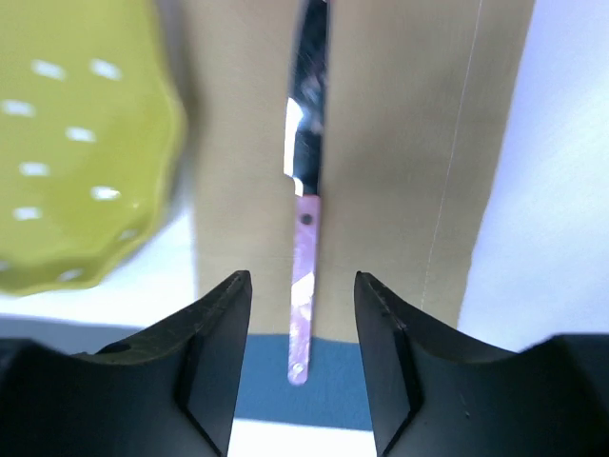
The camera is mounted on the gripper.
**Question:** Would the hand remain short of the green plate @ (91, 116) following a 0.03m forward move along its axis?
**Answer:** Yes.

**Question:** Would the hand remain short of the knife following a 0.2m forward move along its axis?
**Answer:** No.

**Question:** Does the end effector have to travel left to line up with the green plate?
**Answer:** Yes.

